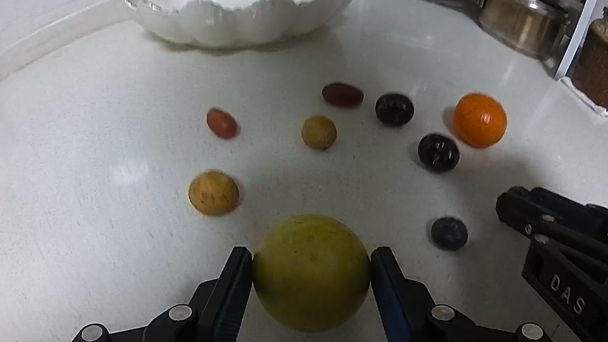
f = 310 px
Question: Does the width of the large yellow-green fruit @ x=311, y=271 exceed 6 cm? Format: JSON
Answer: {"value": false}

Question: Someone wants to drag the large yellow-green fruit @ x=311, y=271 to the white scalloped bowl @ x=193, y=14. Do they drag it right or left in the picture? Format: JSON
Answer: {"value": "left"}

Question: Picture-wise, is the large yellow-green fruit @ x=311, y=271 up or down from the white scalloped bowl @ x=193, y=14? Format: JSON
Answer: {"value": "down"}

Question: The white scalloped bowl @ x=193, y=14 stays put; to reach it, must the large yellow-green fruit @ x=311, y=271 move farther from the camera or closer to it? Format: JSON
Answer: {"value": "farther"}

